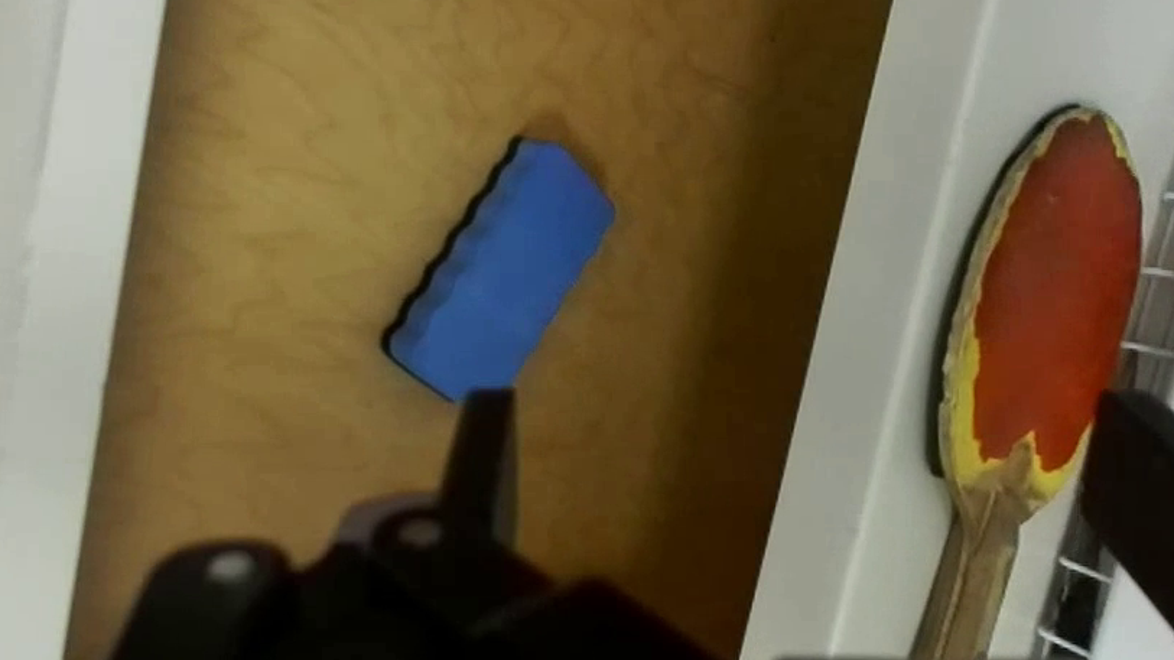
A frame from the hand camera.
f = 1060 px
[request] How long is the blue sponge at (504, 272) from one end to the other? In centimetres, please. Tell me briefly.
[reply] 11.0 centimeters.
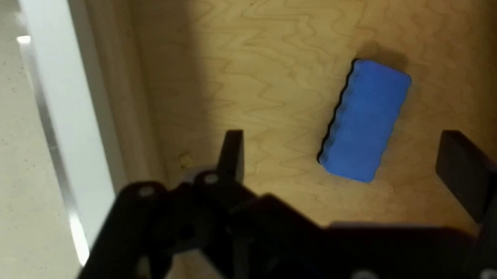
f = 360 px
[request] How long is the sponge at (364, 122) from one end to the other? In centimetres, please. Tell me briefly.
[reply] 10.7 centimeters.
